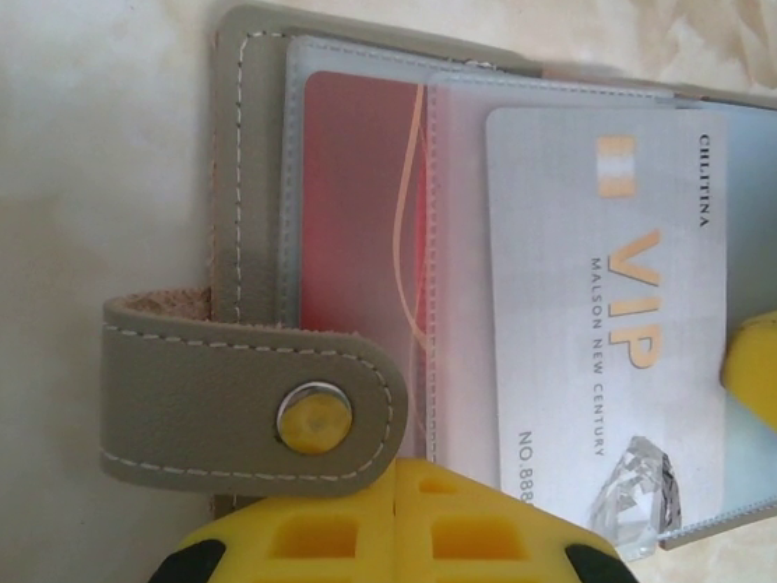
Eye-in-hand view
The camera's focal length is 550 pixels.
In this wrist-camera shot, is the red card located at [358, 196] to the right or the left of the white VIP card located at [596, 336]?
left
Is 30 millimeters of forward travel enough to carry the fingertips beyond the point where they line up with the red card located at [358, 196]?
yes
To withdraw sideways from the grey card holder located at [253, 154], should the gripper move to the left or to the right?
right
Please state whether the red card located at [358, 196] is down or up from the white VIP card located at [596, 336] in the image frame.
up
